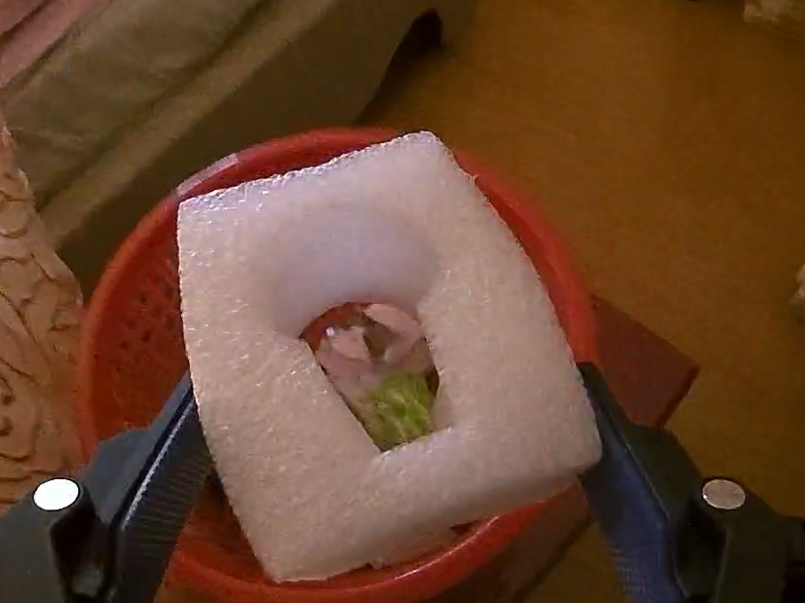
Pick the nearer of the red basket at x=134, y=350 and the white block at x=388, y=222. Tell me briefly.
The white block, by the look of it.

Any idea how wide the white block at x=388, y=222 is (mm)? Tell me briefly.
64 mm

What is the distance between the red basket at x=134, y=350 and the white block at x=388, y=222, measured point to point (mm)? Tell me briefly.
They're about 189 mm apart.

